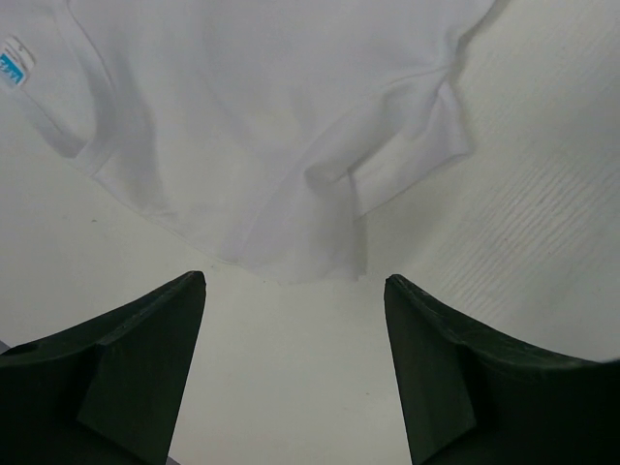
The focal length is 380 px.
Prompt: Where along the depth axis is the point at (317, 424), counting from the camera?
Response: 30.3cm.

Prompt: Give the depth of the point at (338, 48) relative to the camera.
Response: 20.7cm.

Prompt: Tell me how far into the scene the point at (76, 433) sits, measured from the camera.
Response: 7.0cm.

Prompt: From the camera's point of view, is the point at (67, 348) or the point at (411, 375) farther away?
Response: The point at (411, 375).

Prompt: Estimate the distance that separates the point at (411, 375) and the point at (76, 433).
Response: 8.5cm.

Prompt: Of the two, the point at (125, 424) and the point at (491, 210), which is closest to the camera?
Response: The point at (125, 424).

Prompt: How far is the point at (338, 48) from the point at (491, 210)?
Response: 12.5cm.

